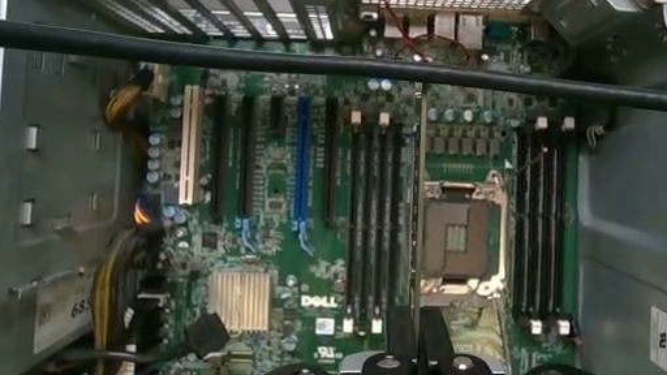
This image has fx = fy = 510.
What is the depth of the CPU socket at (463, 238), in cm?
37.3
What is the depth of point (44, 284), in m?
0.270
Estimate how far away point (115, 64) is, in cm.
34.2
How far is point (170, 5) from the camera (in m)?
0.306
